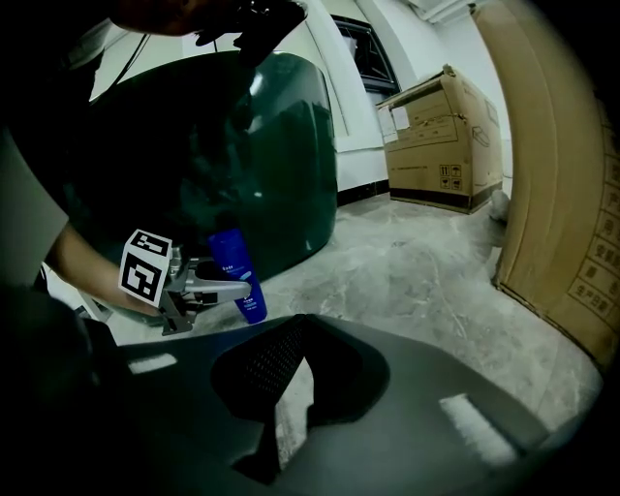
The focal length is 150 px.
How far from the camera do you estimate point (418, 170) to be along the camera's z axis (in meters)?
0.51

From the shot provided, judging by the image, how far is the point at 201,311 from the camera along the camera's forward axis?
30.2 cm

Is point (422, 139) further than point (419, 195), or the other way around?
point (419, 195)

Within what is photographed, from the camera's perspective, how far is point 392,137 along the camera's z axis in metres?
0.54

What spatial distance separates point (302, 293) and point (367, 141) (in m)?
0.97

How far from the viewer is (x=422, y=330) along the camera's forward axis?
0.513 feet

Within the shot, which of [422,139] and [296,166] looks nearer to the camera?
[296,166]

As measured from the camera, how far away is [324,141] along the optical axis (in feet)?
1.05

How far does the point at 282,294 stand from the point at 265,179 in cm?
24.3

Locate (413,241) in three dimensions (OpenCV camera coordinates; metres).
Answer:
(0.275, -0.013, 0.346)

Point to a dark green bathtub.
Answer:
(247, 146)

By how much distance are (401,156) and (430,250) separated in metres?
0.52

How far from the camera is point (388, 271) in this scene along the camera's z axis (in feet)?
0.93

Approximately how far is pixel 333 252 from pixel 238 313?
0.942ft

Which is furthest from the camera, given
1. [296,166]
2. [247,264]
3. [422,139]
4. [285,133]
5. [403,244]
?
[422,139]

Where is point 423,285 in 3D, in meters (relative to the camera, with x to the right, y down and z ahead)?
(0.204, 0.070, 0.221)

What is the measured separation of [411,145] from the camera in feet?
1.58

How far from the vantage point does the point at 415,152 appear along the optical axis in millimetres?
483
